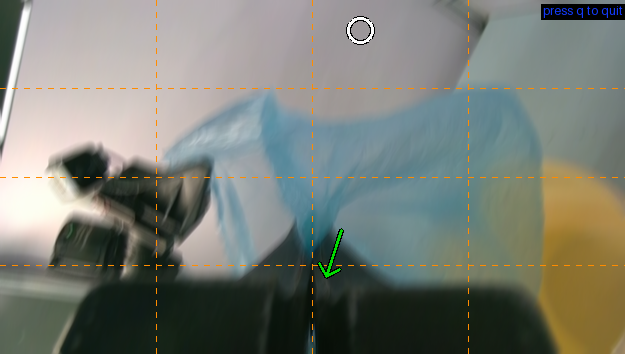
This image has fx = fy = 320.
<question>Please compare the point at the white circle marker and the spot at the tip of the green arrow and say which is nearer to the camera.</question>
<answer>the spot at the tip of the green arrow</answer>
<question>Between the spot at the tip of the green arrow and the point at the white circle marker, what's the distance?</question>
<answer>32.3 inches</answer>
